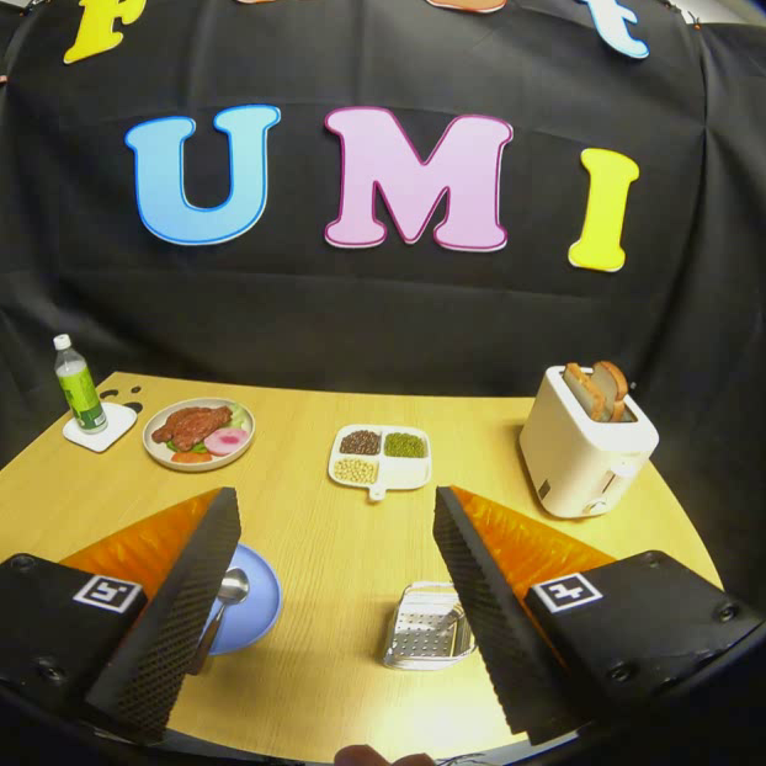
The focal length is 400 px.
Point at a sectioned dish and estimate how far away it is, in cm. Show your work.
Location: (382, 458)
Opposite edges: (328, 463), (431, 463)
Apparent size = 431 - 328 = 103 px
Actual size ~ 16.1 cm
Distance from the camera = focal length * actual size / apparent size = 400 * 16.1 / 103 = 62.5 cm
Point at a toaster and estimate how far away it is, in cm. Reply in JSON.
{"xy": [585, 446], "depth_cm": 40.5}
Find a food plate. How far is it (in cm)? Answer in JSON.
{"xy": [198, 434], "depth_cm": 64.5}
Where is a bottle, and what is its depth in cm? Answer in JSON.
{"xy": [79, 382], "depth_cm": 60.6}
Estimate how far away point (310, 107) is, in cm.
63.5
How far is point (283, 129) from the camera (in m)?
0.656
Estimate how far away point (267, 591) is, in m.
0.360
